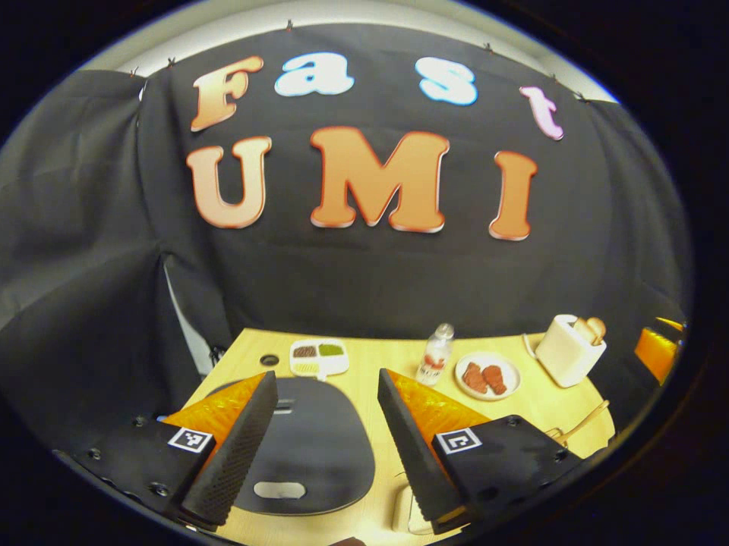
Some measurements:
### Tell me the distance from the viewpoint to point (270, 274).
71.9 centimetres.

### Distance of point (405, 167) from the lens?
54.9 centimetres.

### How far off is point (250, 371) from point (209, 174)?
68.3 centimetres.

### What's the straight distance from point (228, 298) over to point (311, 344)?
40.7 centimetres.

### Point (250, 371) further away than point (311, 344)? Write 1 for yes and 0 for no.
0

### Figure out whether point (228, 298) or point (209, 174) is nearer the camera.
Point (209, 174).

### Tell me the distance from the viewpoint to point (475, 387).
50.3 centimetres.

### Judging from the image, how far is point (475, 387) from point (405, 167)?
64.3 centimetres.

